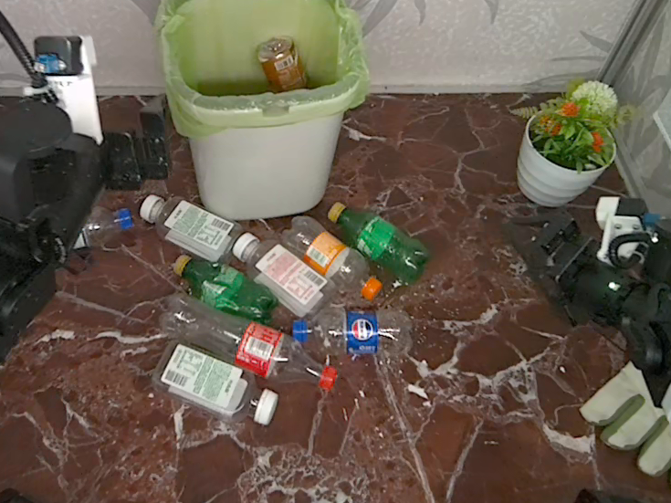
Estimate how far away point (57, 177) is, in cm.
47.3
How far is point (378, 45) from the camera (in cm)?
121.4
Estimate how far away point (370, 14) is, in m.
1.164
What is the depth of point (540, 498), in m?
0.808
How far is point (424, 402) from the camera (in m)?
0.881
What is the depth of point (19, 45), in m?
0.513
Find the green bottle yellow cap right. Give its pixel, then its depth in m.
(396, 256), 0.962 m
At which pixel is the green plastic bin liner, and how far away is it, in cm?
(211, 36), 102.4 cm
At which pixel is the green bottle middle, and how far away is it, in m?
(225, 289), 0.939 m
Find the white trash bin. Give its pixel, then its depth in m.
(262, 172), 1.011 m
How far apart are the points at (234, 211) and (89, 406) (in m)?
0.343
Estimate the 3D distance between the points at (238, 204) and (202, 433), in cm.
33.3
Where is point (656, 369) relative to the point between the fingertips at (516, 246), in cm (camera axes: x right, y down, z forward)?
3.4, 7.5, -23.0
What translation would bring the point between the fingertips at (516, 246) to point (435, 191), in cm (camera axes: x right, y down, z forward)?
-2.3, -5.1, 28.6
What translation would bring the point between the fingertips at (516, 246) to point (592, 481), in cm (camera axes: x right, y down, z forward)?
9.3, 28.7, 0.2
